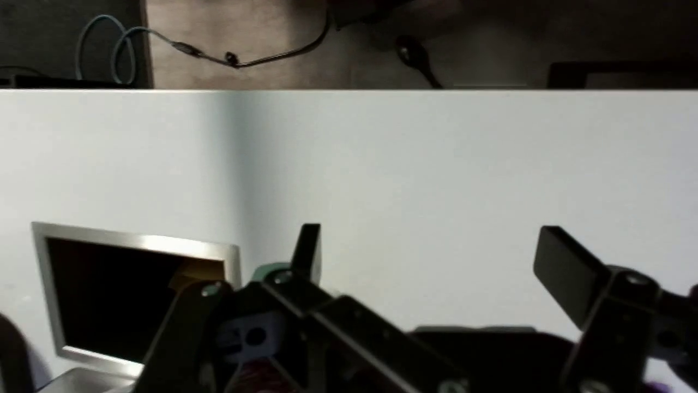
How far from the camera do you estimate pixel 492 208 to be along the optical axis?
0.325 metres

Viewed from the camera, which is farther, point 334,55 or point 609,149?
point 334,55

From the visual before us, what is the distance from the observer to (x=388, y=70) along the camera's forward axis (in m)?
1.200

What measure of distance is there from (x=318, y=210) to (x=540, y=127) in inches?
7.78

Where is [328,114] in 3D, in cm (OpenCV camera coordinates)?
(-2.0, -7.2, 34.8)

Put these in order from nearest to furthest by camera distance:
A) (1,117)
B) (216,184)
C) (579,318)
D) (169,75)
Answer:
(579,318)
(216,184)
(1,117)
(169,75)

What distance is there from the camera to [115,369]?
490 mm

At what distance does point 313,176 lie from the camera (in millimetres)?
365

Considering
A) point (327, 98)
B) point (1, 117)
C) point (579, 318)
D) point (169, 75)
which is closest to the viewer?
point (579, 318)

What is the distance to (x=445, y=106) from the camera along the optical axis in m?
0.319

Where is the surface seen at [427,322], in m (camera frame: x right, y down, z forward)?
(0.069, 0.114, 0.365)

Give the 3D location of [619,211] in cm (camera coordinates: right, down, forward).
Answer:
(19.9, 1.0, 29.9)

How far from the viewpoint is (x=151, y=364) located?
8.3 cm

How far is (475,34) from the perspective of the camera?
1092 millimetres

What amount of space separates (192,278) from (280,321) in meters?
0.372

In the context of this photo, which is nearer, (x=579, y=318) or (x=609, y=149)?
(x=579, y=318)

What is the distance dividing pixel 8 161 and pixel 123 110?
18.9 cm

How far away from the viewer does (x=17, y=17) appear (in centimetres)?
149.6

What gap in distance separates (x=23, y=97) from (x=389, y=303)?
456mm

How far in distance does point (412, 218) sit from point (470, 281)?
0.074 metres

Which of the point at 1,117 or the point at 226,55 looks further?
the point at 226,55

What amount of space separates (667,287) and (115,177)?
0.518 m

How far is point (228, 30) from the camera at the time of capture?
1.347m
